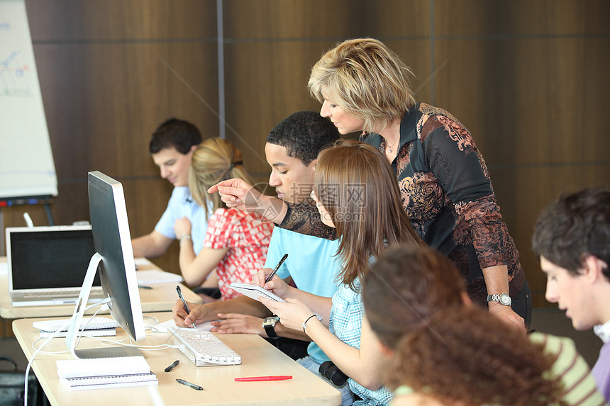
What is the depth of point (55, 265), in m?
4.516
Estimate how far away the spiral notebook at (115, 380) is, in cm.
349.1
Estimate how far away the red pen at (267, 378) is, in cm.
356.0
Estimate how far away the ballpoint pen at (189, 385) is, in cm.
349.9
